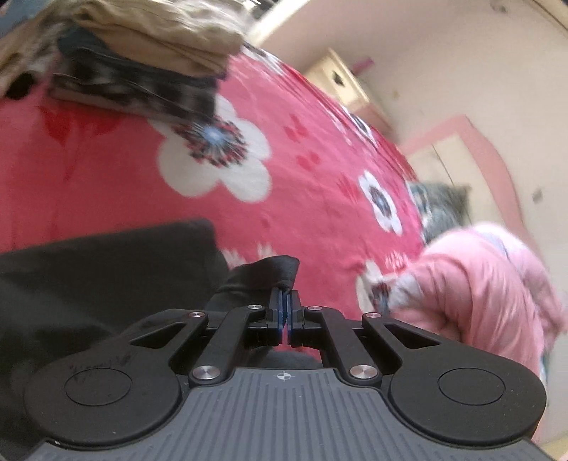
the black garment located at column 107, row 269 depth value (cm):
20
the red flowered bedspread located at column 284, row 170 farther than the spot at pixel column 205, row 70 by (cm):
20
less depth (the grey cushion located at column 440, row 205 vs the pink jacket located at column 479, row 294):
pink jacket
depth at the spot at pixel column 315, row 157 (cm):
61
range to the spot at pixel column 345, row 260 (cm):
49
